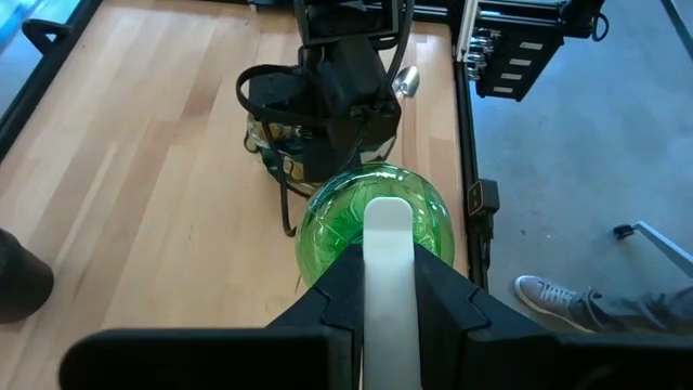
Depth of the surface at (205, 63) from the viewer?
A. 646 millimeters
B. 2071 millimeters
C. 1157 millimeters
A
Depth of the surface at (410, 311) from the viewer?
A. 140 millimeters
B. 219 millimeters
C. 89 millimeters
C
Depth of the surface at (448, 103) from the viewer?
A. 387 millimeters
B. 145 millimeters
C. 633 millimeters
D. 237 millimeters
C
